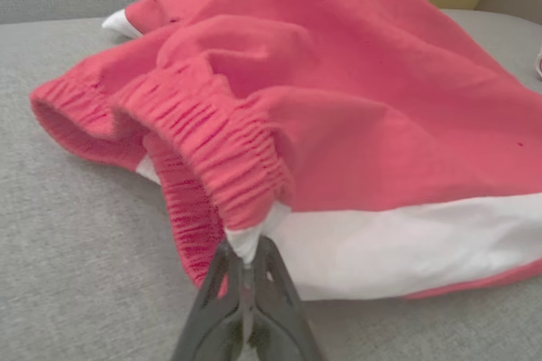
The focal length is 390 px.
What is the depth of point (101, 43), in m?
0.240
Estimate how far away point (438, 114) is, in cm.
19.4
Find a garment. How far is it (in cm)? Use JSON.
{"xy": [330, 129], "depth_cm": 13.0}
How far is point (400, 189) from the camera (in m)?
0.147
